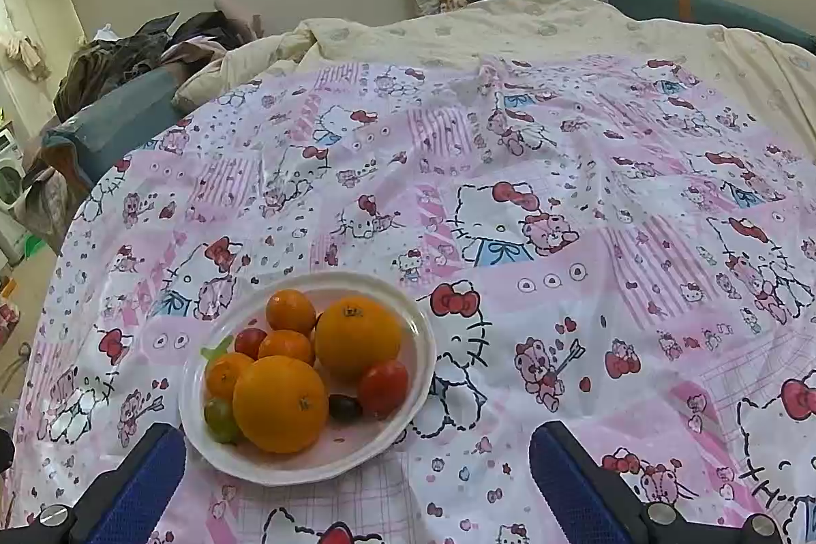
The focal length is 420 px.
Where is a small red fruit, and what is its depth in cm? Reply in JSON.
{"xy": [382, 387], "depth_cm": 27.2}
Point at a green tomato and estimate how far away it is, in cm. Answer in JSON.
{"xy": [220, 420], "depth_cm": 27.4}
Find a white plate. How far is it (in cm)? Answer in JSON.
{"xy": [341, 448], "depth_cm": 27.0}
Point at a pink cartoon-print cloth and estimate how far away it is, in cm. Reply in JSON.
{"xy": [621, 261], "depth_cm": 29.7}
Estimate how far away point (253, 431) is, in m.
0.252
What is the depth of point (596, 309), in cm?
27.8
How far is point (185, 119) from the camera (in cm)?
63.0
